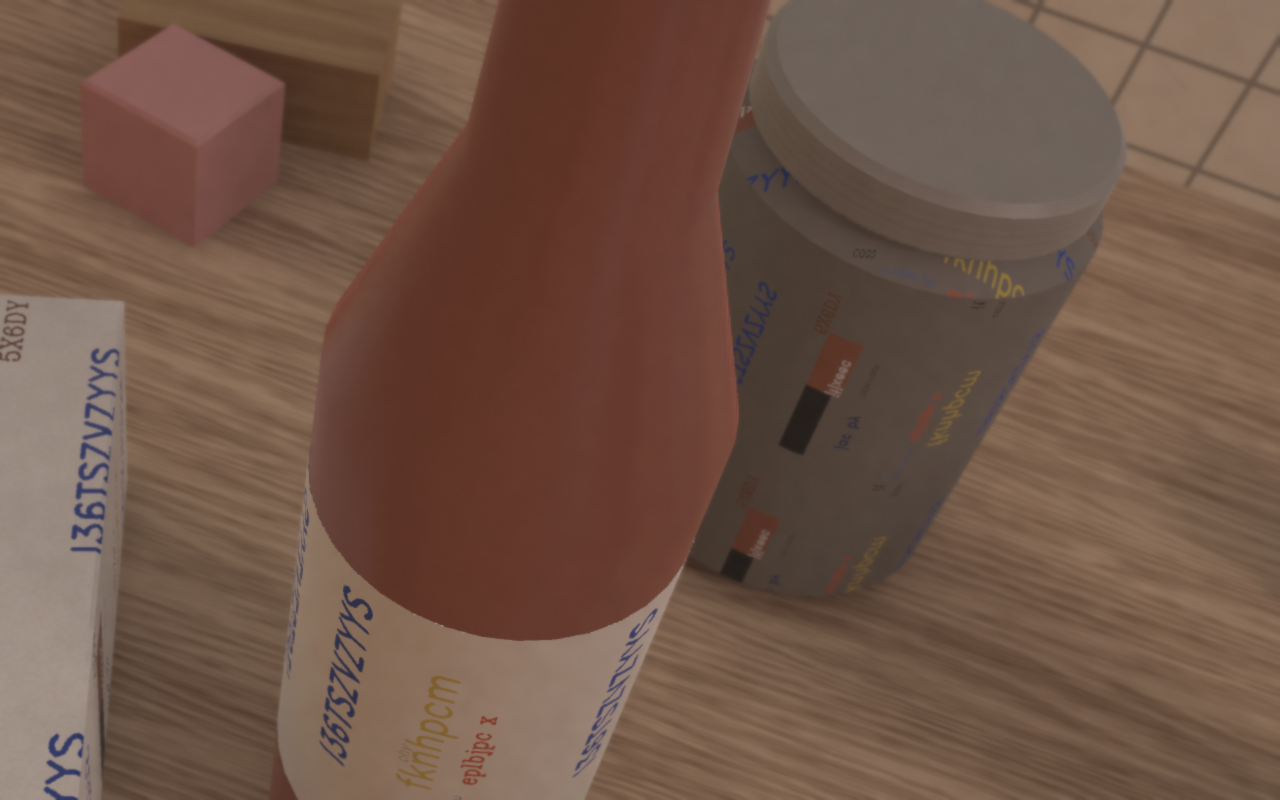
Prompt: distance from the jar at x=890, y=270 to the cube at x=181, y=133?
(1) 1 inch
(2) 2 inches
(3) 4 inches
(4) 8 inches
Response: 4

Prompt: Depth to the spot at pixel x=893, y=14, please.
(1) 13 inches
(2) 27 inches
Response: 1

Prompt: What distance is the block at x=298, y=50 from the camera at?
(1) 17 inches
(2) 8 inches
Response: 1

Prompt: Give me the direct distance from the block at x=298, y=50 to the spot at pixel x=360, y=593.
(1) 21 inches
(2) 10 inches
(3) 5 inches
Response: 2

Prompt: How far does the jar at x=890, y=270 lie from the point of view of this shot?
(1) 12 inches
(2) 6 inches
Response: 1

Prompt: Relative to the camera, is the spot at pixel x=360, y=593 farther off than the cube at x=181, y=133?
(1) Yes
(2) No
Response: 2

